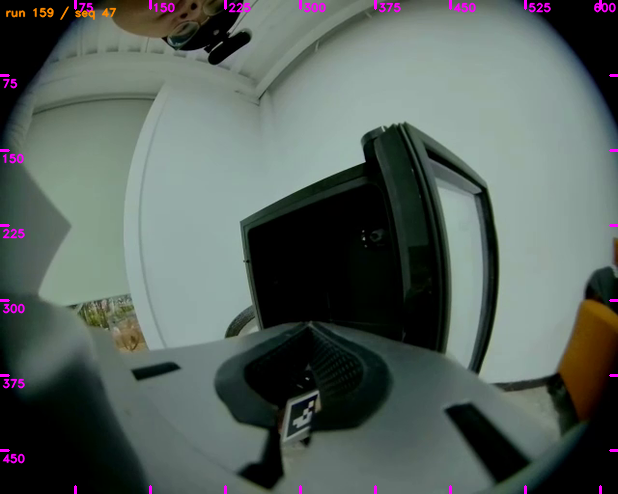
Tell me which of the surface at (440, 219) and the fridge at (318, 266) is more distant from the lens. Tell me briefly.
Farther: the fridge at (318, 266)

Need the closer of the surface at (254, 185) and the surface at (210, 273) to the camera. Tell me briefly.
Going with the surface at (210, 273).

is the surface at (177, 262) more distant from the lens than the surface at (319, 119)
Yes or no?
no

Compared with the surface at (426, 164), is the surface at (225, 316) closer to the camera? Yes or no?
no

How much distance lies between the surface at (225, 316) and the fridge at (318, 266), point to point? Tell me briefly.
Estimated: 28.4 inches.

